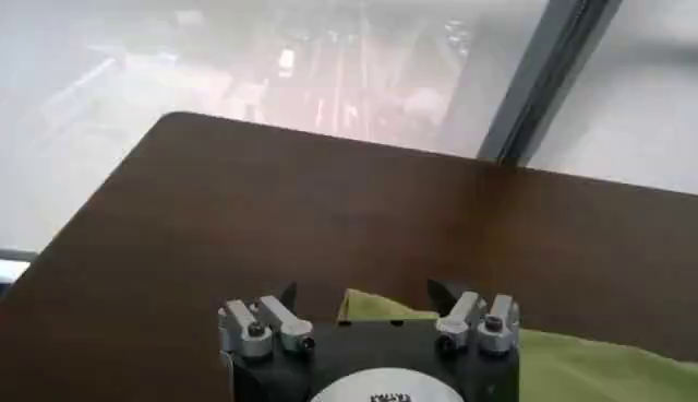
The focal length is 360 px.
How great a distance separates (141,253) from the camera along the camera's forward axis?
30.1 centimetres

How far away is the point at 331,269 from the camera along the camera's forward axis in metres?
0.313

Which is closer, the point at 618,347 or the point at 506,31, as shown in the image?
the point at 618,347

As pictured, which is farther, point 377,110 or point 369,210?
point 377,110

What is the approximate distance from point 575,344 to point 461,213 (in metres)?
0.155

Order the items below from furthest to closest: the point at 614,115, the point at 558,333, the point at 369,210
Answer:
1. the point at 614,115
2. the point at 369,210
3. the point at 558,333

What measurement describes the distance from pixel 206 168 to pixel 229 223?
90 millimetres

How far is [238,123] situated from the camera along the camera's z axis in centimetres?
46.8

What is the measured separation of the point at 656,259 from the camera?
0.368 meters

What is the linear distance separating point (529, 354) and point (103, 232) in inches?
14.42

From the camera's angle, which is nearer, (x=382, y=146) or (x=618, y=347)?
(x=618, y=347)

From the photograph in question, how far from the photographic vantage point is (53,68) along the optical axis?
1.904 ft

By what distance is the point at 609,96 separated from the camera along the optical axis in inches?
23.10

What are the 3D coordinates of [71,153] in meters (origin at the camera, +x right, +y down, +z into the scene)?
(-0.527, -0.092, 0.683)

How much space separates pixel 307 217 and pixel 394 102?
0.330m

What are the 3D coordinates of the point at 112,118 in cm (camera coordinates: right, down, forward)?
(-41.4, -14.6, 63.3)

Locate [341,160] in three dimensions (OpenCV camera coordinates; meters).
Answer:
(-0.006, -0.050, 0.434)

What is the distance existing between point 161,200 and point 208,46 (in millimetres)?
313

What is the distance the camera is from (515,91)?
1.953 ft

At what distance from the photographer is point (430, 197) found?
0.402m

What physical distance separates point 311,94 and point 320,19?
0.117 metres

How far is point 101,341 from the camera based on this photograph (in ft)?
0.798

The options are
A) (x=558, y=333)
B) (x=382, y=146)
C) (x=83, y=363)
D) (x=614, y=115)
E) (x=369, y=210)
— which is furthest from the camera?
(x=614, y=115)
